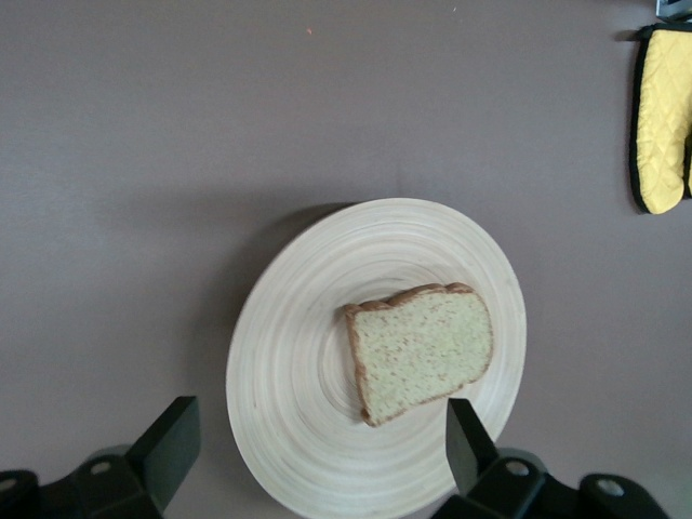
In camera coordinates, the point at (661, 431) has a depth of 26 in.
In camera coordinates, the plate at pixel (303, 378) has a depth of 15 in.
Along the camera's viewing axis, the point at (244, 266) is 14 in out.
A string stretched from the plate at pixel (303, 378) to the point at (425, 236) would measure 7 in.
Judging by eye, the point at (535, 97) is 18 in from the camera.
